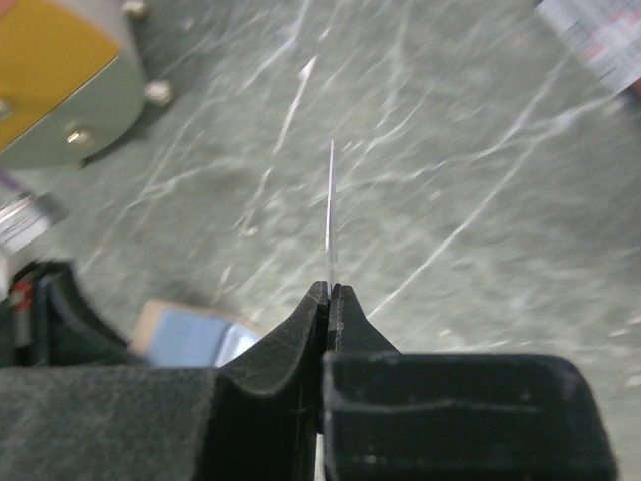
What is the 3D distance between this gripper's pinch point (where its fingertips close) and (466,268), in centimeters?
20.8

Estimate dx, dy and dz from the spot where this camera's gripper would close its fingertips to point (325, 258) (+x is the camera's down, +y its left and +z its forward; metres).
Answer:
(-0.003, 0.001, 0.234)

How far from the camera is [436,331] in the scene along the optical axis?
33.3cm

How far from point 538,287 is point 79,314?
0.355 m

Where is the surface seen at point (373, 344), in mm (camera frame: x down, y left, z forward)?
(21, -11, 89)

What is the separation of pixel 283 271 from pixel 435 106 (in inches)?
7.68

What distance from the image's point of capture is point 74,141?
0.466 meters

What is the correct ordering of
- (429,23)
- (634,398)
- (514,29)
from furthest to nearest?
1. (429,23)
2. (514,29)
3. (634,398)

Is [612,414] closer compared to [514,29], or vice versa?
[612,414]

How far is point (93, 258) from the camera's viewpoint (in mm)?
522

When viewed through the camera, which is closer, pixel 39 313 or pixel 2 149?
pixel 39 313

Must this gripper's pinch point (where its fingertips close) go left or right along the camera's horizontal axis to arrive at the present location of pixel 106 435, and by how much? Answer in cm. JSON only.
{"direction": "left", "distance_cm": 2.0}

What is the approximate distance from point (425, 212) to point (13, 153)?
0.425 meters

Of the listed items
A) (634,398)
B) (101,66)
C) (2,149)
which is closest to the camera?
(634,398)

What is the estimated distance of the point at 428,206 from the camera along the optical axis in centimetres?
34.7

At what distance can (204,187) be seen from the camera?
457mm

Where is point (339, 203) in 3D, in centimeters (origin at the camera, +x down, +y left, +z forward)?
(-3.2, -1.7, 38.4)

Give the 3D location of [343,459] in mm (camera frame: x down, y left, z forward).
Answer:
(15, -2, 29)

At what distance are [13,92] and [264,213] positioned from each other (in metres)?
0.240

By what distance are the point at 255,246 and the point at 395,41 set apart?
0.736 ft

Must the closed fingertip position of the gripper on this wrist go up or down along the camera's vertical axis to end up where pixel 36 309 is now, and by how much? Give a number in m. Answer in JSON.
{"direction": "down", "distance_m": 0.033}

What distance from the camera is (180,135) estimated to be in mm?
480

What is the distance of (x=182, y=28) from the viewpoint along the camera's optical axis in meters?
0.500

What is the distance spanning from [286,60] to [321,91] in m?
0.055

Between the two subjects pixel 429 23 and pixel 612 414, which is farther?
pixel 429 23

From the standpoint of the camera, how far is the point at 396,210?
0.359 meters

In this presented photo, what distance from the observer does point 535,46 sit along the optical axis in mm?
322
